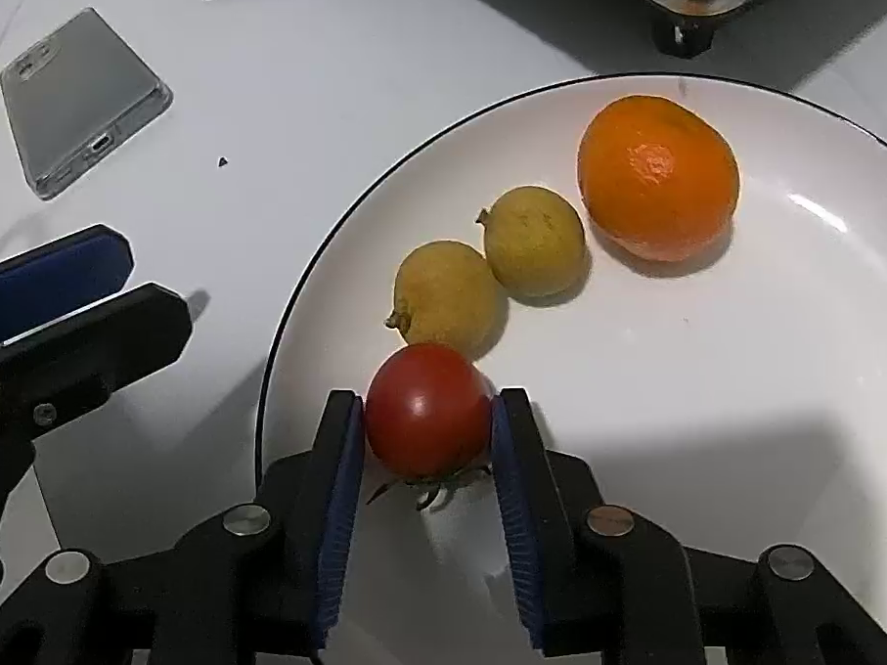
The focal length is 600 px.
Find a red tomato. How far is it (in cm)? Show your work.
Location: (425, 405)
Edge pixels: (426, 343), (426, 477)
Span in pixels = 477 - 343 = 134 px
Real span: about 2.7 cm
Distance = focal length * real span / span in pixels = 600 * 2.7 / 134 = 12.1 cm
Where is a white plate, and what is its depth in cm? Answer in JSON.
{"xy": [838, 387], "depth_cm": 11.7}
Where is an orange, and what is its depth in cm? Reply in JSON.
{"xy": [654, 171], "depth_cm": 12.3}
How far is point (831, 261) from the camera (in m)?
0.133
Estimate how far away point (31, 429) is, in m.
0.091
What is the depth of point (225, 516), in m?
0.078
